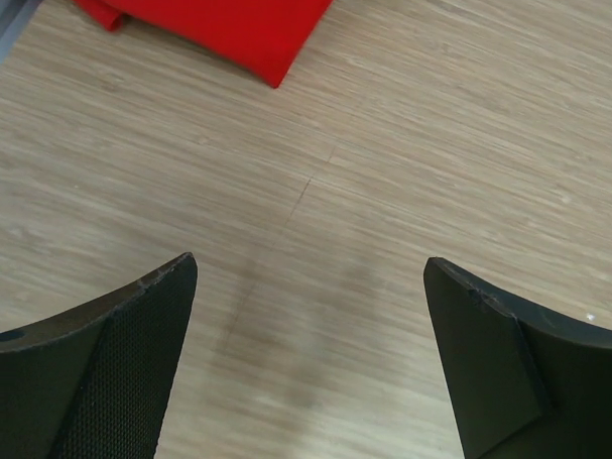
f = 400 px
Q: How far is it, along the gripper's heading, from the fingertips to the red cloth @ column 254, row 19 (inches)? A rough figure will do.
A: Close to 5 in.
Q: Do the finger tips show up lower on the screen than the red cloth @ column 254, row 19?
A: Yes.
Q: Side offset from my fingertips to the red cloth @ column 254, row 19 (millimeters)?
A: Looks like 32 mm left.
